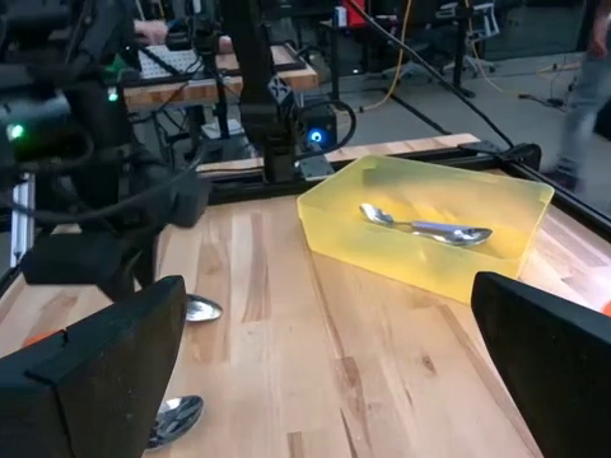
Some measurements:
> what's the real distance point [162, 433] to point [525, 323]
Answer in centimeters. Roughly is fine.
29 centimetres.
> Is point [316, 383] or is point [521, 131] the farther one from the camera?
Point [521, 131].
> How much extra depth does point [71, 297] have over point [162, 433] (centimeters)? Roughly is fine.
17 centimetres.
> What's the camera-distance offset of point [569, 202] beyond point [610, 256] (centimeters)? Roughly is fine.
9 centimetres.
> how far away is point [569, 202] from point [521, 131]
Answer in centimeters. Roughly is fine.
315 centimetres.
> distance from camera to point [525, 323] (centimeters)? Roughly is fine.
9 centimetres.
